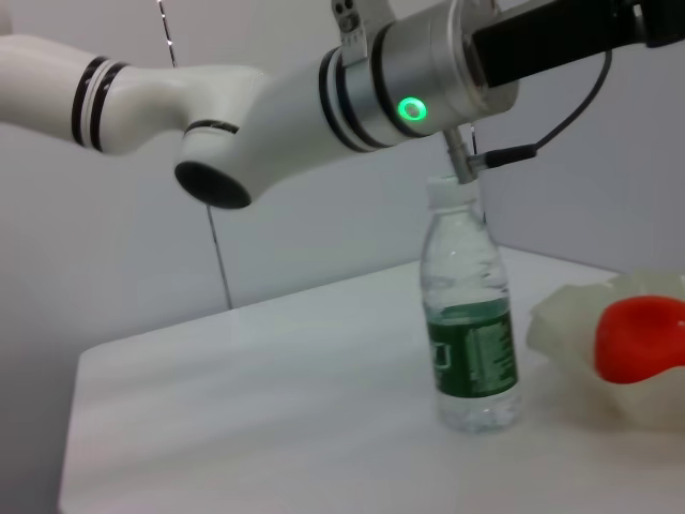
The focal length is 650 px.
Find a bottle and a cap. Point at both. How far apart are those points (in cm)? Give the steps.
Bottle: pixel (465, 288), depth ≈ 43.1 cm
Cap: pixel (447, 193), depth ≈ 42.3 cm
Gap across the image ≈ 6.4 cm
Depth gap = 43.1 − 42.3 = 0.8 cm
Total distance = √(gap across the image² + depth gap²) = √(6.4² + 0.8²) = 6.4 cm
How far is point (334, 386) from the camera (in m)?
0.575
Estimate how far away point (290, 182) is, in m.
0.887
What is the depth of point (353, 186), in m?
0.918
